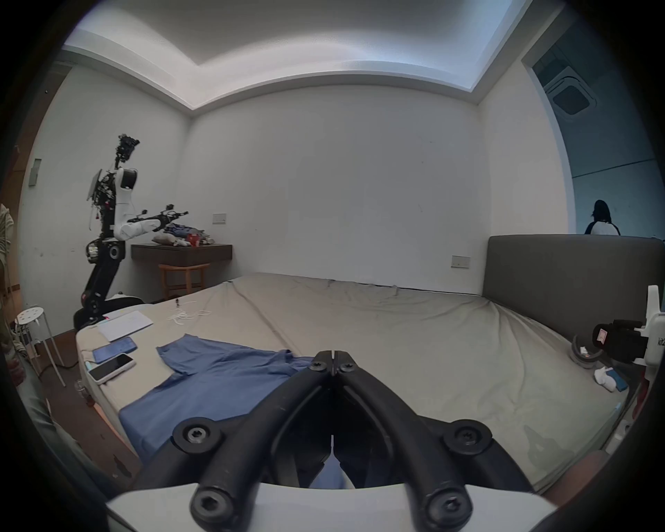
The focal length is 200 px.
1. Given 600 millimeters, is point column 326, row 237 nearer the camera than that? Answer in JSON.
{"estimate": false}
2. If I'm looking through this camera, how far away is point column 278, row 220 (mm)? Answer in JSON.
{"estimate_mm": 1582}
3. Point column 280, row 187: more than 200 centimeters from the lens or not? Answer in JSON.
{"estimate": false}
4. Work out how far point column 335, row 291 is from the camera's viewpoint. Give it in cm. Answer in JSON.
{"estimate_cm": 124.1}
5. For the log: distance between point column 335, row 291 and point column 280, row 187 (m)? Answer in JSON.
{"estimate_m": 0.993}
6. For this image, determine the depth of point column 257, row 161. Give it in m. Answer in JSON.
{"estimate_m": 1.550}
